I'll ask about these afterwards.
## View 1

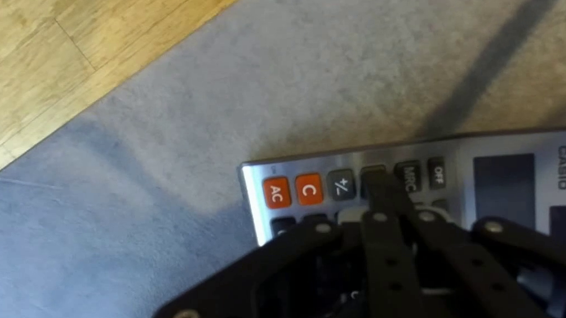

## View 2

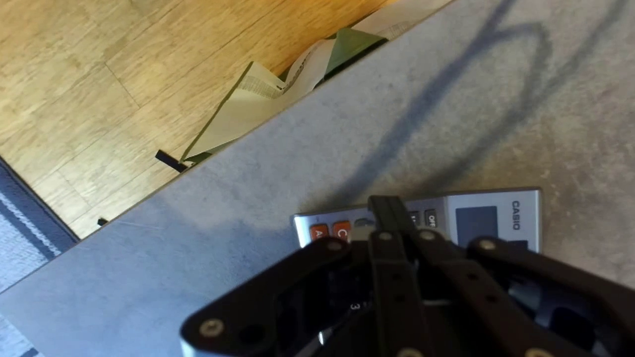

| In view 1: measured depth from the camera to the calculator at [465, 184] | 6.6 inches |
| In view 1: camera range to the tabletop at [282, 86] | 6.9 inches |
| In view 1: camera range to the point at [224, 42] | 6.7 inches |
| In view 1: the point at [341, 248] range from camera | 4.8 inches |
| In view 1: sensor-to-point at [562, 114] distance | 6.6 inches |
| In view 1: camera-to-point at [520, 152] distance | 6.2 inches |
